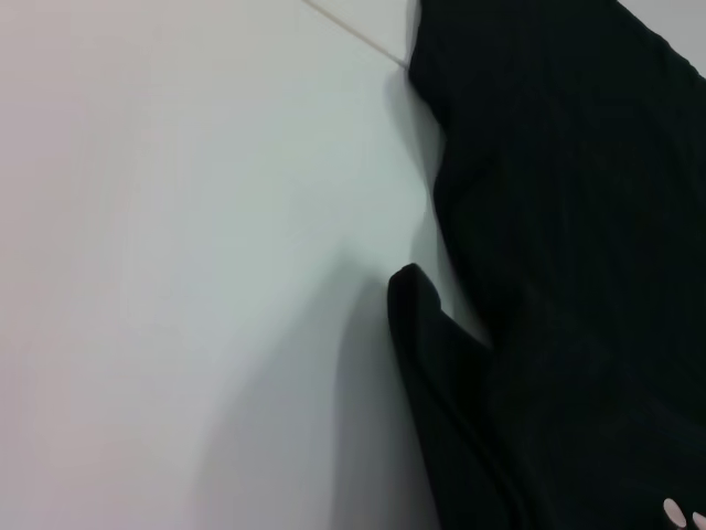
Q1. Estimate the distance that separates the spot at pixel (665,180) and the sleeve cloth at (574,221).
A1. about 13.4 cm

Q2. how far away is the sleeve cloth at (574,221) from the camera in this shot
A2. about 37.5 cm

Q3. Calculate the distance from the spot at pixel (692,241) to the spot at pixel (648,272).
A3. about 7.2 cm

Q4. Find the distance between the spot at pixel (692,241) and the camera.
A4. about 44.6 cm

Q5. please estimate depth for the spot at pixel (648,272)
A5. about 39.8 cm

Q6. Distance from the spot at pixel (380,296) to the spot at pixel (223,95)?
A6. about 10.0 cm

